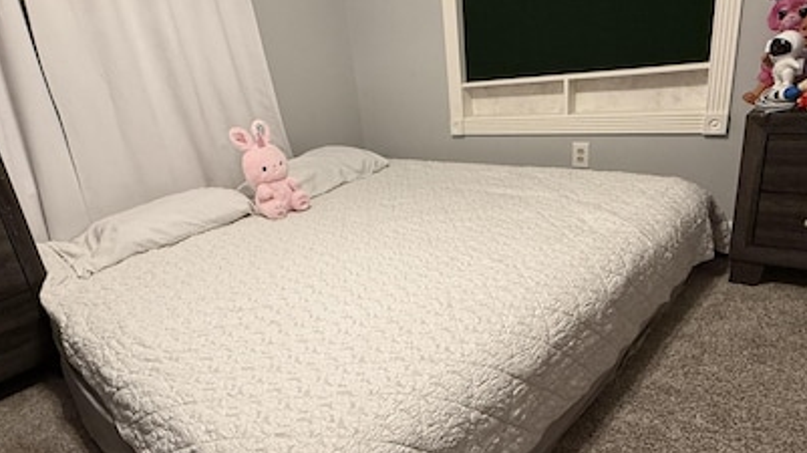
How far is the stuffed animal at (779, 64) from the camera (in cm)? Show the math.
Edges: (788, 29), (774, 107)
Physical span ≈ 24.7 cm
Span in pixels = sqrt((788 - 774)^2 + (107 - 29)^2) = 79 px
Focal length ≈ 490 px
Distance = focal length * physical span / span in pixels = 490 * 24.7 / 79 = 153.2 cm
